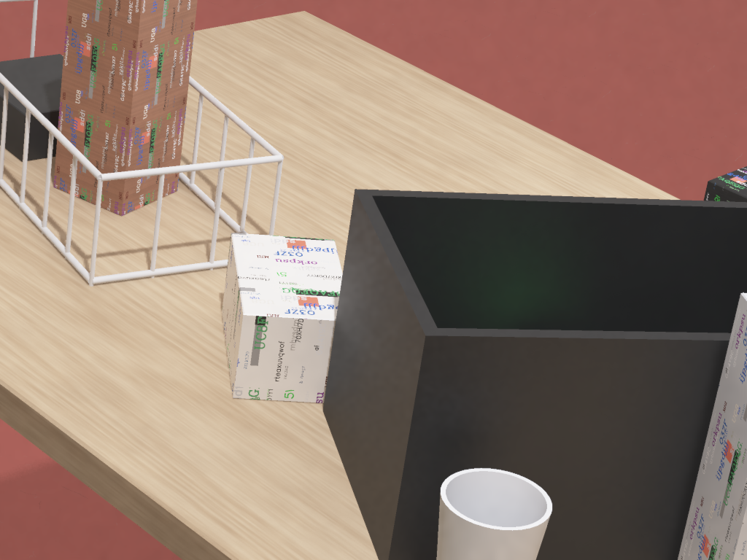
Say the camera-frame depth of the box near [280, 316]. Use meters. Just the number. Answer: 1.48
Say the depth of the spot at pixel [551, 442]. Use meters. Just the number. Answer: 1.32
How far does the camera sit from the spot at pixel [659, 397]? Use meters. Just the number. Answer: 1.32
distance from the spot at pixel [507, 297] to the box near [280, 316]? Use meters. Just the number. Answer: 0.16
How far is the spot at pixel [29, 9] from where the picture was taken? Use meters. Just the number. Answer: 4.68
